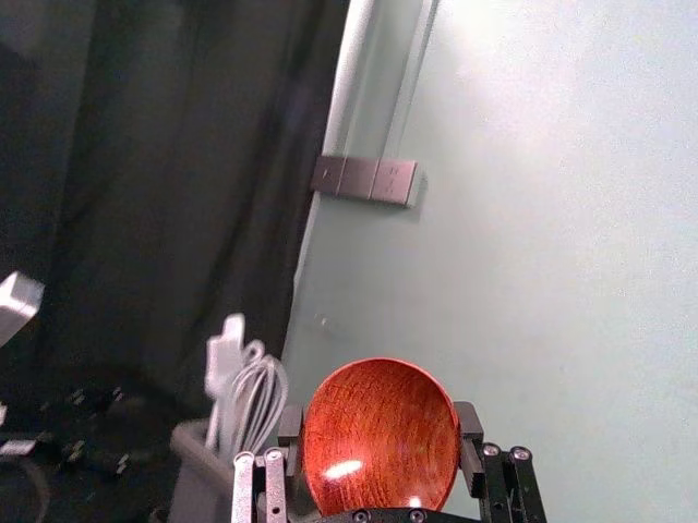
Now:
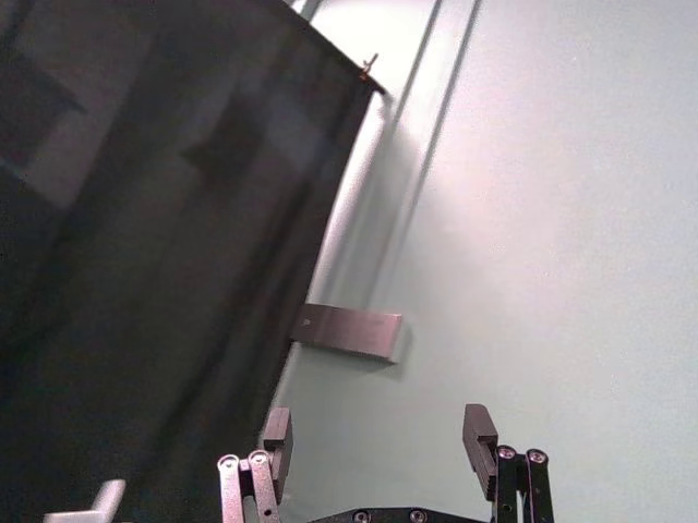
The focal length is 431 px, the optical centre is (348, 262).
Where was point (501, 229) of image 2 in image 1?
[515, 71]
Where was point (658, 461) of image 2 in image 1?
[629, 275]
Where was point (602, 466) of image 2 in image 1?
[585, 282]
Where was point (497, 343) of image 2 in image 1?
[505, 185]
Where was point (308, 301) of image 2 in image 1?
[324, 152]
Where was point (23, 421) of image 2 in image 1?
[97, 275]
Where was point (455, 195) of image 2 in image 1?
[470, 33]
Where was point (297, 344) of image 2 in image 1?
[317, 193]
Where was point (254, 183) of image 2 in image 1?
[259, 30]
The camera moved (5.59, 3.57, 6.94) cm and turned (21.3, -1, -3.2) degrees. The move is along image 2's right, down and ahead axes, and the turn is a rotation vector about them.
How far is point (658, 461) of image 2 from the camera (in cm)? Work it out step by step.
Same point in image 1: (629, 275)
Lens distortion: small
Corrected for the turn = (629, 275) rotated by (-21.3, 1, 3.2) degrees = (661, 465)
Shift in y = 465 − 461 = 4 px, too small to triangulate
Depth by eye ≈ 54.9 cm
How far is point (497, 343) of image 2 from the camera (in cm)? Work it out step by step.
Same point in image 1: (505, 185)
Lens distortion: small
Corrected for the turn = (505, 185) rotated by (-21.3, 1, 3.2) degrees = (514, 356)
Shift in x = 514 − 497 = 17 px
Pixels from centre = 514 − 348 = 166 px
Depth = (focal length × move right − pixels from centre × move ahead) ÷ shift = (431 × 5.59 − 166 × 6.94) ÷ 17 = (2409.29 − 1152.04) ÷ 17 = 1257.25 ÷ 17 = 74.0 cm
